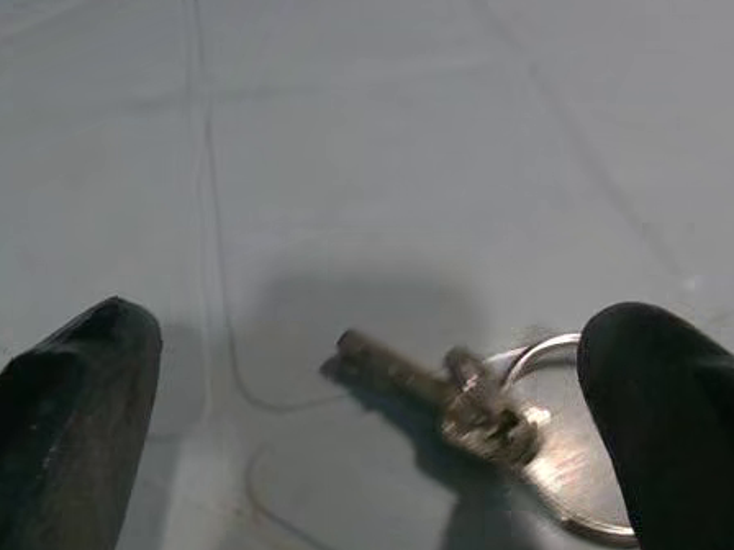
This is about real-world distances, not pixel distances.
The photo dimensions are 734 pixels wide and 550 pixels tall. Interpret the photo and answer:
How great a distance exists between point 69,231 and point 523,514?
124 millimetres

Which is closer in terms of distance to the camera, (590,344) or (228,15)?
(590,344)

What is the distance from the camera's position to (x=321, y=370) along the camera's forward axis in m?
0.140

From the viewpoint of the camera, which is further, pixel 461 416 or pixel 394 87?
pixel 394 87

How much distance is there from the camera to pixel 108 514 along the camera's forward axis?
0.252 feet

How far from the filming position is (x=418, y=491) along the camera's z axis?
0.122 meters

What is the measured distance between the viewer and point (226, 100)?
21.2 cm

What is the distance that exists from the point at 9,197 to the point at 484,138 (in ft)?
0.456

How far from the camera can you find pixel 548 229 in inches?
7.19

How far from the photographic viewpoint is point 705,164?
0.707ft

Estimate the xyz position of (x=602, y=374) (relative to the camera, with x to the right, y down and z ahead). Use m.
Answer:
(0.034, 0.014, 0.099)

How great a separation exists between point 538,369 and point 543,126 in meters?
0.104

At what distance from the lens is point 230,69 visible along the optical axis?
22.7 centimetres

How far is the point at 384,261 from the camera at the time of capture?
167mm

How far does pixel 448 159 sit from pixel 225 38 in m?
0.101

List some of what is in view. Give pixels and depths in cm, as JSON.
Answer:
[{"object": "keys", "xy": [485, 401], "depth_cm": 13.3}]

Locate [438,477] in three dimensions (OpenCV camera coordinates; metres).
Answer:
(0.013, 0.038, 0.125)

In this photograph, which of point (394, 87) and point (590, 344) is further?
point (394, 87)
